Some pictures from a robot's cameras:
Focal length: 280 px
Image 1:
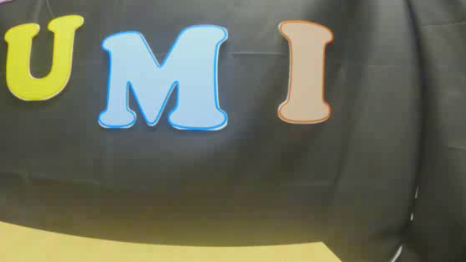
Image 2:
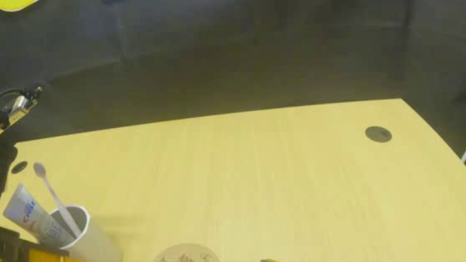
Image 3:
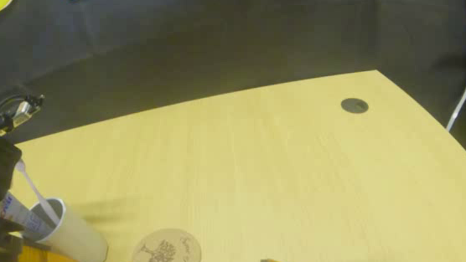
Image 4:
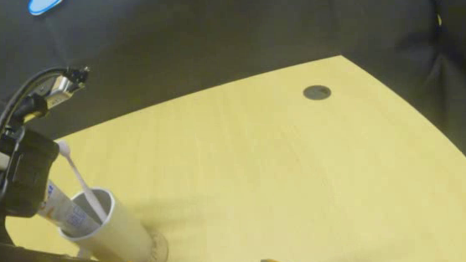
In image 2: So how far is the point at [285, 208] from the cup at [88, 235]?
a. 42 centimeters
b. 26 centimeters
b.
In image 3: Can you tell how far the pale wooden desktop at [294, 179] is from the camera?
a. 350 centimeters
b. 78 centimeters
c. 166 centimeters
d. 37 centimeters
d.
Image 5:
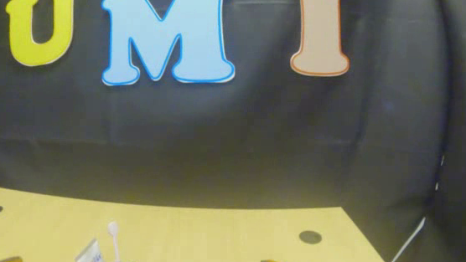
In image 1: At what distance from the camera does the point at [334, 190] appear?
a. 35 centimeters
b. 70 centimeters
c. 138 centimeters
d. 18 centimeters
b.
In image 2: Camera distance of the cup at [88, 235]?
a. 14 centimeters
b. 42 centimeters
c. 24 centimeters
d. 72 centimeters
c.
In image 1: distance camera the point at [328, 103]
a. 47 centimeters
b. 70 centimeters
b.
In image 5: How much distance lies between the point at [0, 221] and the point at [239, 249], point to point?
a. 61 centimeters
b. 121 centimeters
a.
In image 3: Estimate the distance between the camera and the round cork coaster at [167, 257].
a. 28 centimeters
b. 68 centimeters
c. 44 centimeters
a.
